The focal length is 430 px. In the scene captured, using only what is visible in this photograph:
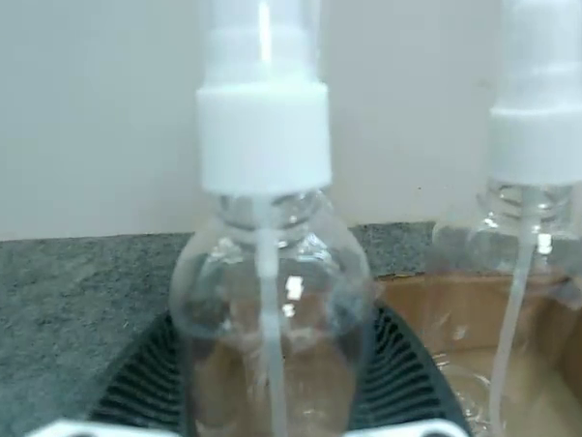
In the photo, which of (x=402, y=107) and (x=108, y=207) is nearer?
(x=402, y=107)

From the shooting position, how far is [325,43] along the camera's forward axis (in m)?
0.220

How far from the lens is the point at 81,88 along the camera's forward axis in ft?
0.770

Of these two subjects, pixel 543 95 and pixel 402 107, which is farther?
pixel 402 107

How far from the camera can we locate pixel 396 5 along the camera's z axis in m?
0.209

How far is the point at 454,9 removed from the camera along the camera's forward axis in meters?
0.210

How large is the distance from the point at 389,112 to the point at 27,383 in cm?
21.9

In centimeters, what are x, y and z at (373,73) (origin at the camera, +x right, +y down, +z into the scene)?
(4.3, -7.6, 22.7)

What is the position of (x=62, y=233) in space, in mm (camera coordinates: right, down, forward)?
(-149, 10, 287)

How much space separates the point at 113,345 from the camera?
0.207 meters

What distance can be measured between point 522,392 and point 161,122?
217 mm

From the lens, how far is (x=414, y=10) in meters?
0.210

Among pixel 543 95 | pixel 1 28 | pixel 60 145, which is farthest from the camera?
pixel 60 145

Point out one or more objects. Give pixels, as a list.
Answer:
- clear bottle [265, 273]

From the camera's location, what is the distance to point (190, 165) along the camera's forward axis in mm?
260

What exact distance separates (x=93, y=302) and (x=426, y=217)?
200 mm

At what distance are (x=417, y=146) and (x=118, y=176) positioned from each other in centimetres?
17.8

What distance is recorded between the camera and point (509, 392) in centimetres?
17.0
